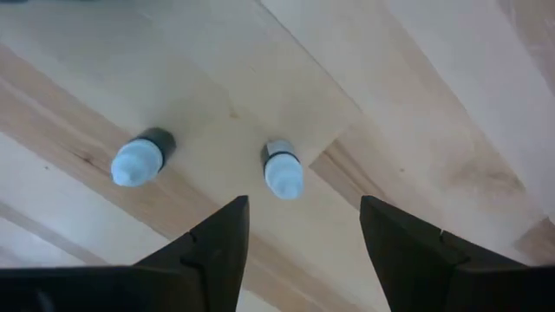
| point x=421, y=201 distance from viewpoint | 19 centimeters. |
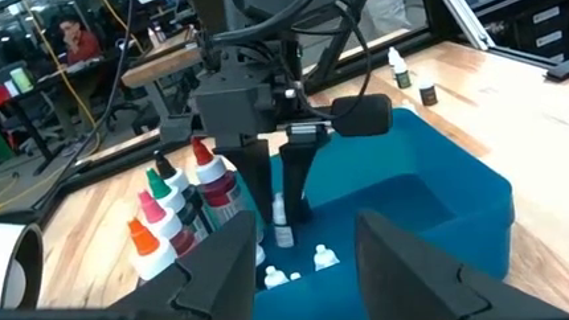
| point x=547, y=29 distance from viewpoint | 72 centimeters. |
